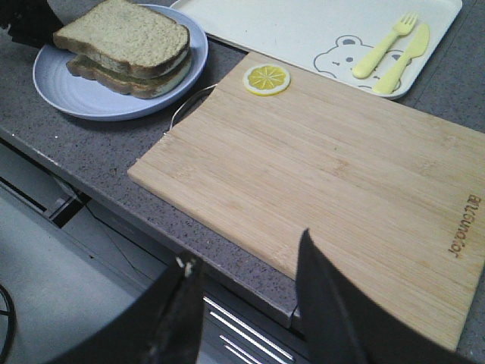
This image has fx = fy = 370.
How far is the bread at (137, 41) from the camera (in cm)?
48.3
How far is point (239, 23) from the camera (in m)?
0.57
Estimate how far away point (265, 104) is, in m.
0.44
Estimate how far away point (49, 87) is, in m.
0.48
